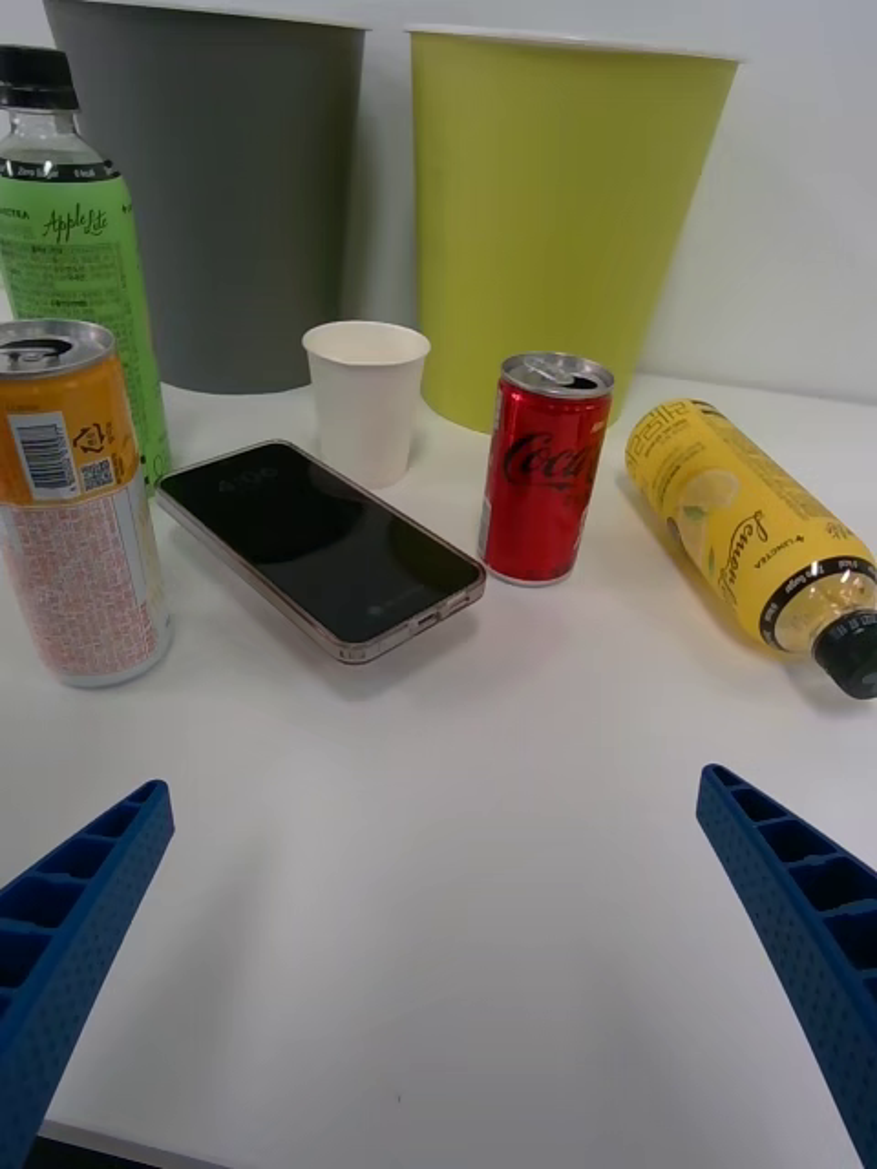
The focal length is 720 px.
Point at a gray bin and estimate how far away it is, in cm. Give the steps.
Pixel: (212, 192)
Edge pixels: (174, 387), (205, 13)
Size in pixels = sqrt((205 - 174)**2 + (387 - 13)**2) = 375 px
Real size ~ 22.9 cm
Depth = focal length * real size / size in pixels = 720 * 22.9 / 375 = 44.0 cm
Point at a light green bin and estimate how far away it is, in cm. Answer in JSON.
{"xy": [556, 220], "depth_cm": 41.2}
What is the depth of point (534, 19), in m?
0.510
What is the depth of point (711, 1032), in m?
0.203
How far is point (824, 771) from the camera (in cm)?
28.3
